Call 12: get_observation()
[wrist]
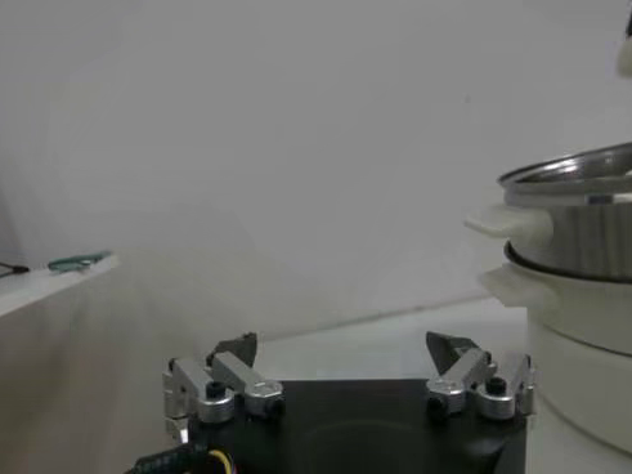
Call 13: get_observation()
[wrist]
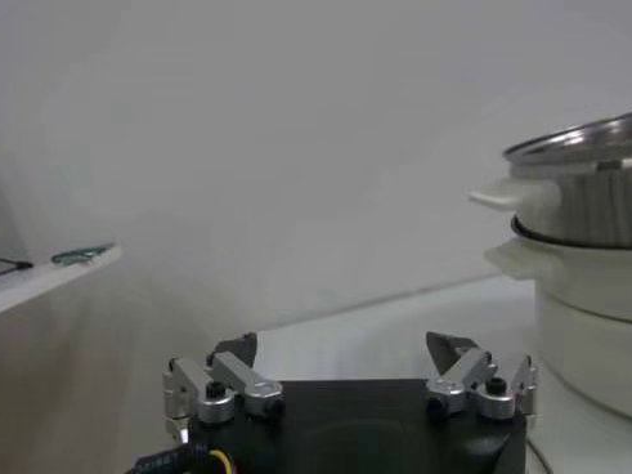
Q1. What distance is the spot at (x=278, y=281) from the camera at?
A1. ~716 millimeters

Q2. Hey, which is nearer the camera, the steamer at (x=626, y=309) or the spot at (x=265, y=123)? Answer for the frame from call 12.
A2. the steamer at (x=626, y=309)

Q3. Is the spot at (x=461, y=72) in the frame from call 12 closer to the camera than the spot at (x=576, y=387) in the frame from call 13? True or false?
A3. false

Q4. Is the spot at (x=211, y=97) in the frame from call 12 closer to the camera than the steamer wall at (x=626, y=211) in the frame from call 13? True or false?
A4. false

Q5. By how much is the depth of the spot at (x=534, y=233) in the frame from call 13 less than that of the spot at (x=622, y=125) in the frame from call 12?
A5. 297 millimeters

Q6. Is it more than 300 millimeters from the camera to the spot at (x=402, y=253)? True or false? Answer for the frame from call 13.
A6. true

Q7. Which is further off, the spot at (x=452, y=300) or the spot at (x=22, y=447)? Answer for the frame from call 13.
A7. the spot at (x=22, y=447)

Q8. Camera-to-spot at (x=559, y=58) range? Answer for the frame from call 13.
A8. ~631 millimeters

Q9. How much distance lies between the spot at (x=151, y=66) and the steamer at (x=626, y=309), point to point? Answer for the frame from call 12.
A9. ~687 millimeters

